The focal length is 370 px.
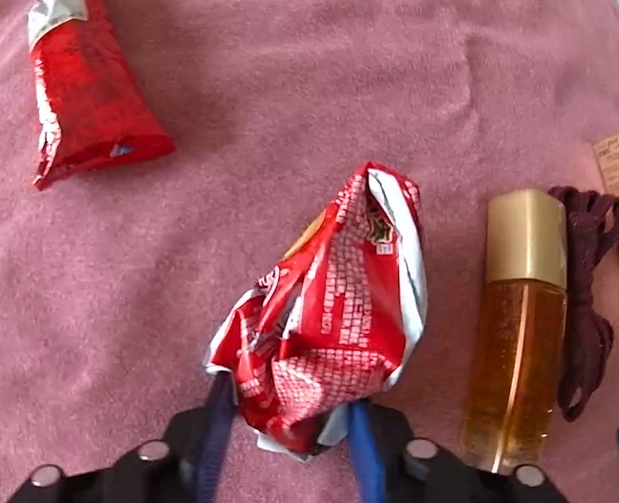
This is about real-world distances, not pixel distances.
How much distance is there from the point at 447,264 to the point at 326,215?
0.06 metres

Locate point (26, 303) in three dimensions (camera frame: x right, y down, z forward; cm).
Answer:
(-9.6, 1.5, 9.8)

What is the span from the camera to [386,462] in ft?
0.23

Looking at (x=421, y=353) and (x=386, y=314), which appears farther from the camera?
(x=421, y=353)

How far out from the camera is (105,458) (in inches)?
3.74

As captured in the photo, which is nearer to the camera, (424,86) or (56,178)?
(56,178)

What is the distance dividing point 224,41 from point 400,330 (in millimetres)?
123

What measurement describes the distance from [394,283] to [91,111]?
0.10 meters

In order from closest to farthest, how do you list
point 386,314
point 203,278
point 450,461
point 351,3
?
1. point 450,461
2. point 386,314
3. point 203,278
4. point 351,3

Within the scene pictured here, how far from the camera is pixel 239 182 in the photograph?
4.70 inches

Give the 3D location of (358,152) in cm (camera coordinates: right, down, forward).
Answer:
(1.8, -3.6, 13.0)

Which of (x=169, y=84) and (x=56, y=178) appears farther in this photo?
(x=169, y=84)

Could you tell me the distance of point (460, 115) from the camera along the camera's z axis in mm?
144

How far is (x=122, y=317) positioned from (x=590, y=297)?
0.19 meters

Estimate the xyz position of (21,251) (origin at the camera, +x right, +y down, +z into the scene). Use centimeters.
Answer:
(-9.9, -0.3, 10.0)

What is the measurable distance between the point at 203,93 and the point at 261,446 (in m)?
0.12

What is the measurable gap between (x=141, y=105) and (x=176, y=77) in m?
0.03

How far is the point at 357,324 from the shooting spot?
0.294ft

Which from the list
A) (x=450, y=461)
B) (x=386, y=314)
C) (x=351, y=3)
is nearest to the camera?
(x=450, y=461)

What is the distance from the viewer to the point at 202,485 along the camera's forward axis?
0.07 m

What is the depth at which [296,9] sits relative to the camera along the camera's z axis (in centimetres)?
13.5

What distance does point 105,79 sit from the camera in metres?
0.10

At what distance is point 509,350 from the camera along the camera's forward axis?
11.2cm
